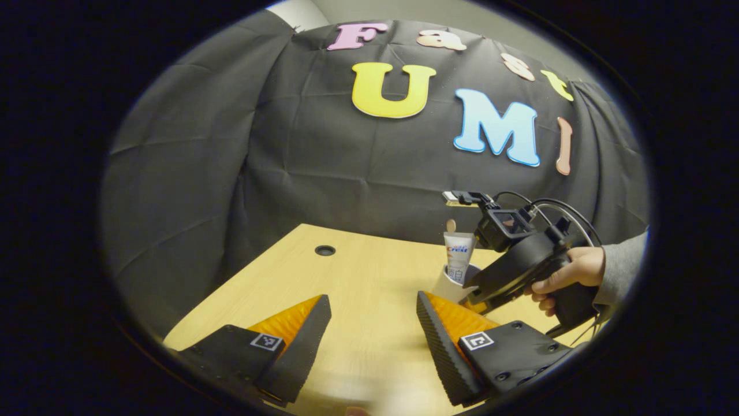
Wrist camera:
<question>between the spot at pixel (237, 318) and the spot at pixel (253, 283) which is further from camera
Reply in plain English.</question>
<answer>Of the spot at pixel (237, 318) and the spot at pixel (253, 283), the one with the larger depth is the spot at pixel (253, 283).</answer>
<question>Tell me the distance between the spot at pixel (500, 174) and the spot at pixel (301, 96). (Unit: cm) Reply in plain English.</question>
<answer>Between the spot at pixel (500, 174) and the spot at pixel (301, 96), the distance is 93.5 centimeters.</answer>
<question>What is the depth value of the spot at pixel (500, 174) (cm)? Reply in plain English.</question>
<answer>The camera's distance to the spot at pixel (500, 174) comes out to 60.5 centimeters.</answer>
